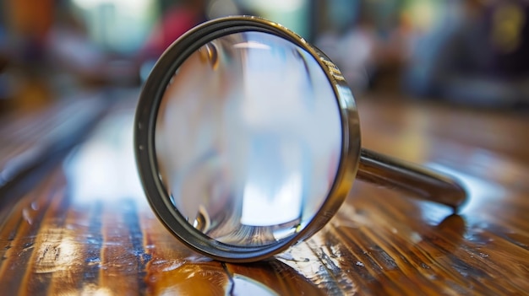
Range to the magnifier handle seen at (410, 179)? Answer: 11.0 inches
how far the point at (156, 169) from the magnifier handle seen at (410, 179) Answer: 3.7 inches
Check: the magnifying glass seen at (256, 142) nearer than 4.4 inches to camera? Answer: nope
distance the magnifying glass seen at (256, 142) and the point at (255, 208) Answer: 1.2 inches
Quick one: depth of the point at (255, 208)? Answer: 10.2 inches
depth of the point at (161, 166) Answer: 10.4 inches
